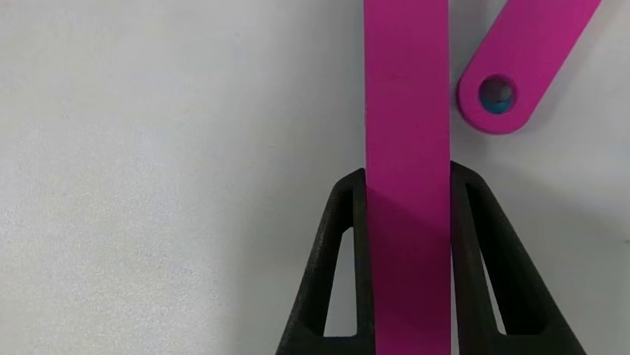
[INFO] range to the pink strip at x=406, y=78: 0.114 metres
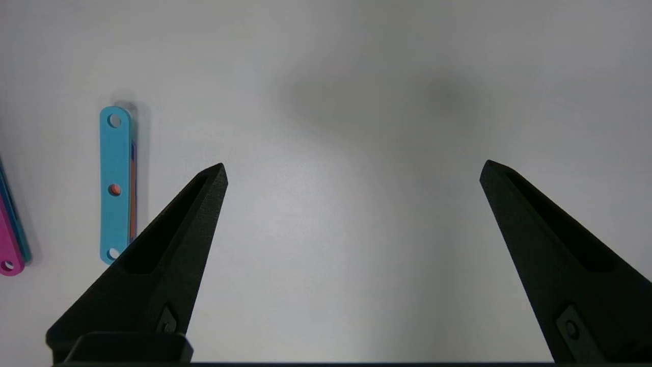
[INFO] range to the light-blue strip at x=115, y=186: 0.243 metres
